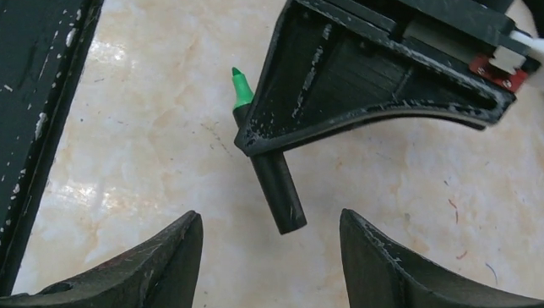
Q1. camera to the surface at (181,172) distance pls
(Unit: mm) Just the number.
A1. 249

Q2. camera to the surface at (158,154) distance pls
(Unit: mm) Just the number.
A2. 247

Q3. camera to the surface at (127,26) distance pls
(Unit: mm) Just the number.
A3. 265

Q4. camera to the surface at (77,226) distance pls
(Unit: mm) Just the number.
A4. 219

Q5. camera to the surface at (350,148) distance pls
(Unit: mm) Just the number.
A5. 302

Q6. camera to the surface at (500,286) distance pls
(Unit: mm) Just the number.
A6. 317

